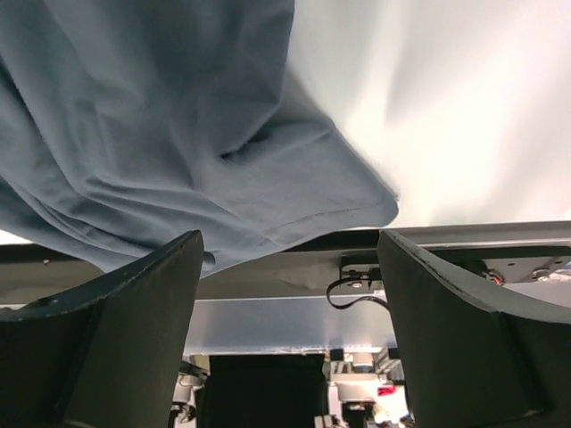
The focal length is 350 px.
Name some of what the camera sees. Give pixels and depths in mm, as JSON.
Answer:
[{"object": "slate grey-blue shirt", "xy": [161, 135], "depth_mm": 172}]

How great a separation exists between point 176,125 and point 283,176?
7.1cm

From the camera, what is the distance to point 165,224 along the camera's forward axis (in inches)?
9.89

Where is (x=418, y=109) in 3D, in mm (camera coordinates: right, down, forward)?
(62, -51, 166)

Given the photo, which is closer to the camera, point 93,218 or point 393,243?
point 393,243

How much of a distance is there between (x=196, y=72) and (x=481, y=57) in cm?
11.6

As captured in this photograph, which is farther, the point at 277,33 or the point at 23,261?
the point at 23,261

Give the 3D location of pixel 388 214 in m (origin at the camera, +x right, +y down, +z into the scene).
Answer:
(0.071, -0.001, 0.250)

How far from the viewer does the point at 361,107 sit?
165 millimetres

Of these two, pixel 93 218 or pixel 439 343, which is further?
pixel 93 218

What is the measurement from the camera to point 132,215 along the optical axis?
0.24m

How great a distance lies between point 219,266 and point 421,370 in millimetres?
232

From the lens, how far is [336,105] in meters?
0.16

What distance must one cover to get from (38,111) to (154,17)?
0.255 feet

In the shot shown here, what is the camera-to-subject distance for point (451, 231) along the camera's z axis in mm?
289

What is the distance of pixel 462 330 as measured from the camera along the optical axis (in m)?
0.08

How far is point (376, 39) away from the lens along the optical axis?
0.13 m

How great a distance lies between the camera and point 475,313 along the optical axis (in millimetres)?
76
